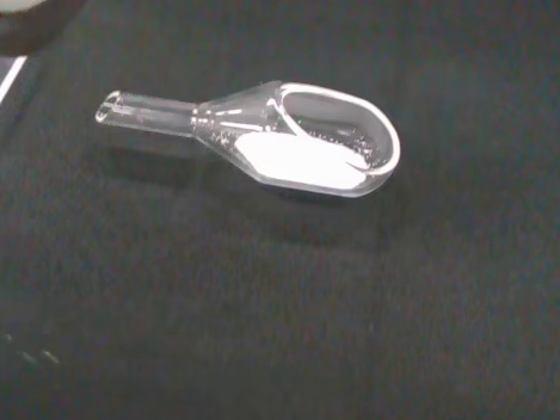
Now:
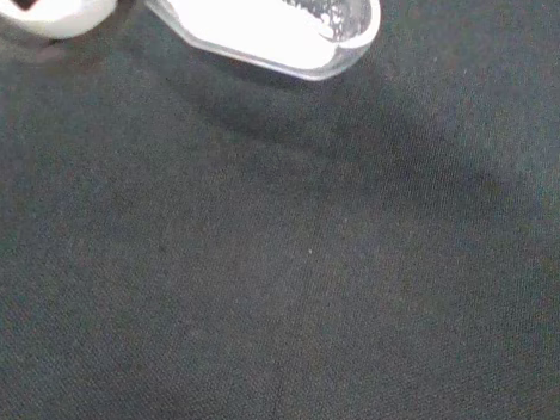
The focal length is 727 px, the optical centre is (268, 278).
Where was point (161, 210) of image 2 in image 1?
[258, 309]
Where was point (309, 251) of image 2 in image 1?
[369, 327]
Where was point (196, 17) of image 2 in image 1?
[263, 163]
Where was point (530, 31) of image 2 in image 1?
[515, 137]
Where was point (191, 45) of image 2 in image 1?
[261, 183]
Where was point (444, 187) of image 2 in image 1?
[464, 268]
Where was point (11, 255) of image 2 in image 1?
[159, 355]
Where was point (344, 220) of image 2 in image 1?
[391, 301]
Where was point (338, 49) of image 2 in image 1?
[368, 176]
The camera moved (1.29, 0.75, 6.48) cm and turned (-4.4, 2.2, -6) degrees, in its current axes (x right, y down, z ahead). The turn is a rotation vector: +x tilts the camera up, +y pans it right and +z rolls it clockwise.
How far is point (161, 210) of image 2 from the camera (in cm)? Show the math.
Match in image 1: (258, 309)
Lens distortion: small
With the camera's turn undone = (258, 309) rotated by (4.4, -2.2, 6) degrees = (230, 251)
Disparity in x = 230 − 161 = 69 px
Pixels from centre = 230 − 268 = -38 px
Depth = (focal length × move right − pixels from centre × move ahead) / disparity = (727 × 1.29 − (-38) × 6.48) / 69 = (937.83 − (-246.24)) / 69 = 1184.07 / 69 = 17.2 cm
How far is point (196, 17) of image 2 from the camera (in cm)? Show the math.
Match in image 1: (263, 163)
Lens distortion: small
With the camera's turn undone = (263, 163) rotated by (4.4, -2.2, 6) degrees = (250, 104)
Disparity in y = 104 − 17 = 87 px
Pixels from centre = 104 − 278 = -174 px
Depth = (focal length × move down − pixels from centre × move ahead) / disparity = (727 × 0.75 − (-174) × 6.48) / 87 = (545.25 − (-1127.52)) / 87 = 1672.77 / 87 = 19.2 cm
